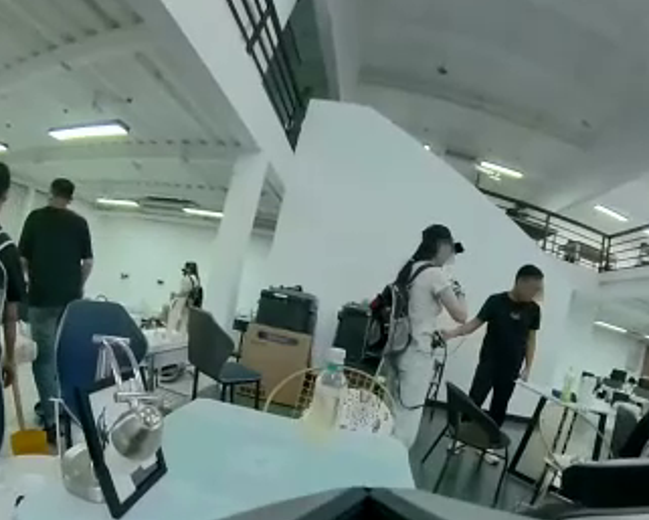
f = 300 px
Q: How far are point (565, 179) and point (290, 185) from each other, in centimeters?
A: 477.3 centimeters.
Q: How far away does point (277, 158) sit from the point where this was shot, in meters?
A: 3.486 meters.
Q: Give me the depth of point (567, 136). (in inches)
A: 177.1 inches.
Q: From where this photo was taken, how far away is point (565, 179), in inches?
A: 182.0 inches.
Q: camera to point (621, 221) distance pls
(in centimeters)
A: 447.6 centimeters.
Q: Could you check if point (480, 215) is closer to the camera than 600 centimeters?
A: Yep.
